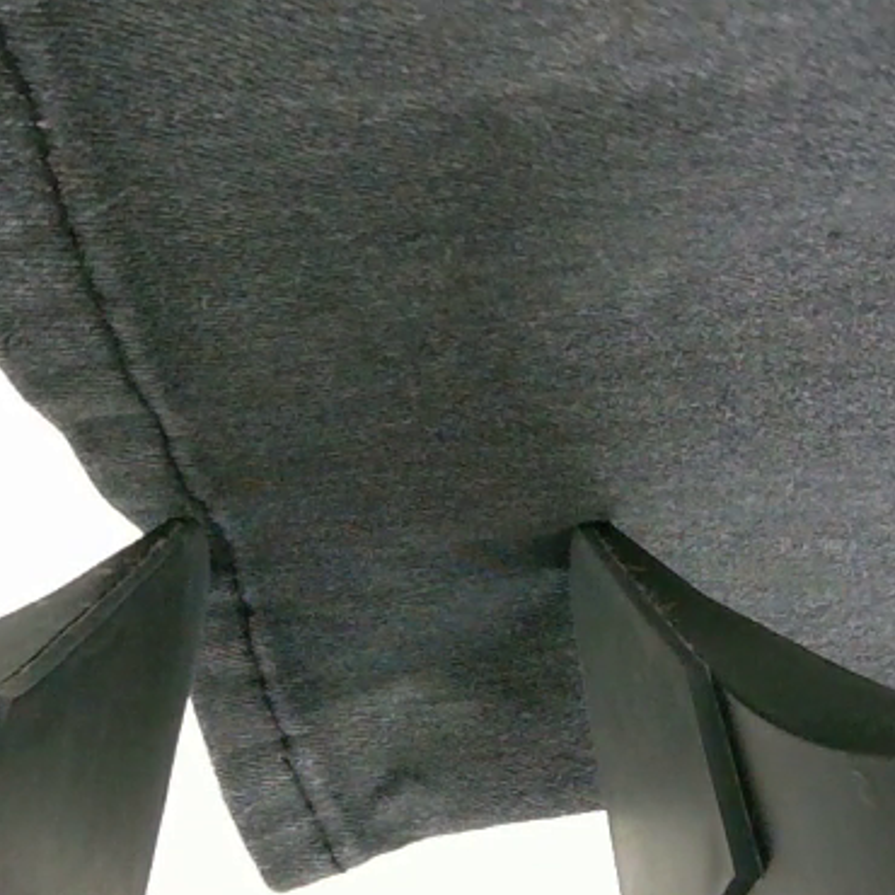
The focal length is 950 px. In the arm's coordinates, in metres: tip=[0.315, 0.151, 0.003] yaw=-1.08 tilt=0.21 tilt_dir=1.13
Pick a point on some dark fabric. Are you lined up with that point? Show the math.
Dark fabric: pixel (424, 206)
Where the gripper would land: (385, 540)
Offset right in the image ~ 0.006 m
Offset up in the image ~ 0.055 m
Image right, in the arm's axes = (cos(yaw), sin(yaw)) = (cos(-1.08), sin(-1.08)) = (0.471, -0.882)
Image up, in the arm's axes = (-sin(yaw), cos(yaw)) = (0.882, 0.471)
Move = offset right * image right + offset up * image up = 0.006 * (0.471, -0.882) + 0.055 * (0.882, 0.471) = (0.051, 0.021) m
Target = tip + move = (0.315, 0.151) + (0.051, 0.021) = (0.366, 0.172) m
Distance to move = sqrt(0.051**2 + 0.021**2) = 0.055 m
Lined up (within 0.02 m)? 0.055 >= 0.02, so no
